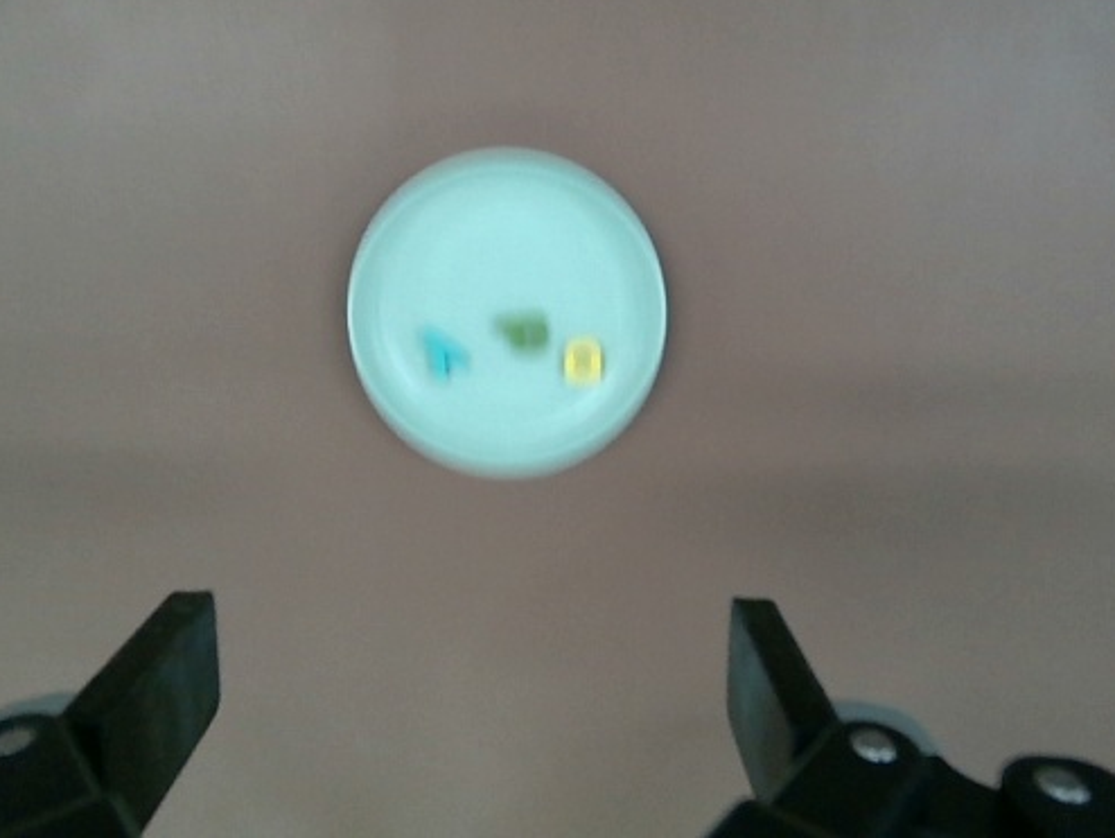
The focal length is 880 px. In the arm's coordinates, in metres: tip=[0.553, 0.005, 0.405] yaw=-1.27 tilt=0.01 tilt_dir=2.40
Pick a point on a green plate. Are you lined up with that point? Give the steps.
Green plate: pixel (504, 294)
Going straight down, the gripper lands at: (522, 316)
Offset right in the picture ≈ -0.010 m
Offset up in the picture ≈ 0.015 m
Picture right, in the arm's axes = (cos(yaw), sin(yaw)) = (cos(-1.27), sin(-1.27)) = (0.296, -0.955)
Picture up, in the arm's axes = (-sin(yaw), cos(yaw)) = (0.955, 0.296)
Move = offset right · picture right + offset up · picture up = -0.010 · (0.296, -0.955) + 0.015 · (0.955, 0.296) = (0.011, 0.014) m
Target = tip + move = (0.553, 0.005) + (0.011, 0.014) = (0.564, 0.019) m
Distance to move = √(0.011² + 0.014²) = 0.018 m
Lined up (within 0.02 m)? 0.018 < 0.02, so yes
